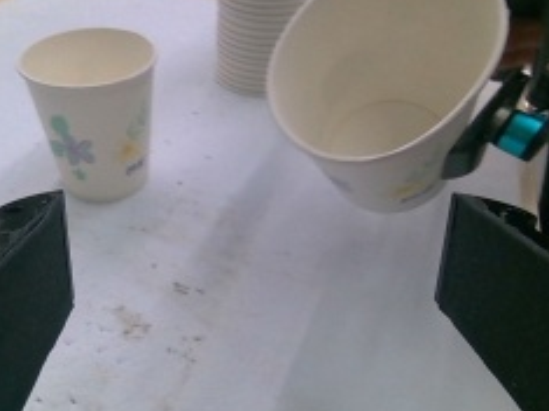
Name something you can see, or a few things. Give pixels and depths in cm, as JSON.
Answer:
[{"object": "held cup", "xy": [386, 78], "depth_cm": 22.4}]

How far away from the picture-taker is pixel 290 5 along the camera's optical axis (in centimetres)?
35.7

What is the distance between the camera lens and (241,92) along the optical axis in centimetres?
40.0

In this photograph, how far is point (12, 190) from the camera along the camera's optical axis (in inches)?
11.49

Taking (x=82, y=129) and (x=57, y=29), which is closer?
(x=82, y=129)

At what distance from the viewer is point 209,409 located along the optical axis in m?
0.20

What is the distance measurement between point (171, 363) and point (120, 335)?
0.03 metres

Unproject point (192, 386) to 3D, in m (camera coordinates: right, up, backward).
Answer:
(-0.035, -0.077, -0.212)

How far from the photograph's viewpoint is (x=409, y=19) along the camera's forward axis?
0.21 m

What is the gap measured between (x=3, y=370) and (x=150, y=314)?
0.569 ft

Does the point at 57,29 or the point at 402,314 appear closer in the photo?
the point at 402,314

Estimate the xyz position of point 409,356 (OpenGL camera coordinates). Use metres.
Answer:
(0.060, -0.068, -0.237)

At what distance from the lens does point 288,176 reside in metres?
0.33

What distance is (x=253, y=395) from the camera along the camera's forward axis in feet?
0.70

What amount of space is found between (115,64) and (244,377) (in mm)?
190

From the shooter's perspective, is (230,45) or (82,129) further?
(230,45)

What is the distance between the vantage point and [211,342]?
0.752 ft

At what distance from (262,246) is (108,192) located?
95mm
